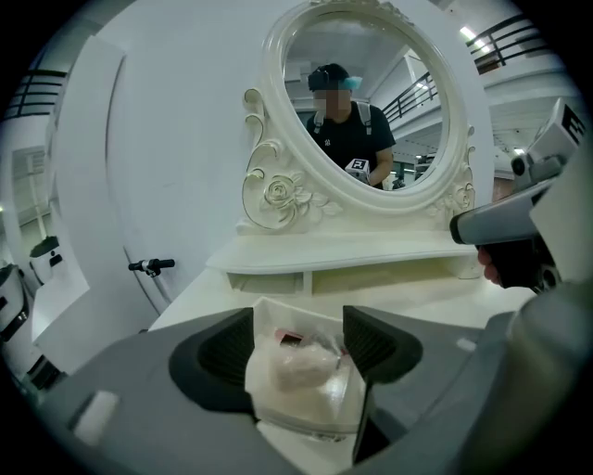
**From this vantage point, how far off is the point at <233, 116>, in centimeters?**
~23.9 cm

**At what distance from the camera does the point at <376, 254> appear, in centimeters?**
~20.8 cm

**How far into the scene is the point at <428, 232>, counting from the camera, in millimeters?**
~289 mm

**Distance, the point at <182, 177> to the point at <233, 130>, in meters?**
~0.190 m

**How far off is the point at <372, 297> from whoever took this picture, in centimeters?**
~23.7 cm

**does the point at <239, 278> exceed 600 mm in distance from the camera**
No

